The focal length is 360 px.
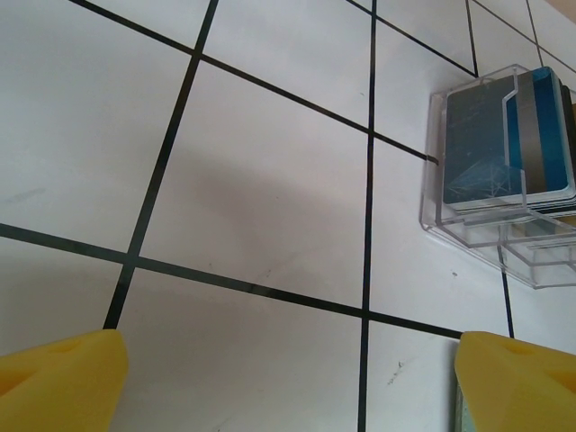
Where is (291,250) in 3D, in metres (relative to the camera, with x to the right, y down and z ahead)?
(0.002, 0.014, 0.152)

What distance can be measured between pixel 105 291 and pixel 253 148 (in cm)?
8.4

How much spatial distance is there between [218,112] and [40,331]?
106 mm

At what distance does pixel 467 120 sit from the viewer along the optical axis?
0.685ft

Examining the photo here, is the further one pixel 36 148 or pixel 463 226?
pixel 463 226

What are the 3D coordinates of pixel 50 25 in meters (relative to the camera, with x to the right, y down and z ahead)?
(-0.092, -0.075, 0.138)

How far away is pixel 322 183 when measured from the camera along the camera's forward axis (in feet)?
0.56

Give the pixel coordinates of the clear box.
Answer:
(504, 234)

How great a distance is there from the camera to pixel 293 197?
0.16 metres

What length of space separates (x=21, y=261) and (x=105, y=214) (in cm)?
2.8

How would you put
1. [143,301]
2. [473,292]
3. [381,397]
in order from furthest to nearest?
[473,292], [381,397], [143,301]

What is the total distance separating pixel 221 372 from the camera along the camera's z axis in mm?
124

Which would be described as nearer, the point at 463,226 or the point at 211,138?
the point at 211,138

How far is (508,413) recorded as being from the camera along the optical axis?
0.240 feet

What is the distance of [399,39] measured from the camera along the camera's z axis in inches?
9.58

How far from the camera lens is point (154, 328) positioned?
4.69 inches

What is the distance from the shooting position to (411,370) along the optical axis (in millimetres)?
159

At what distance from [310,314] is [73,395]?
9.1 cm
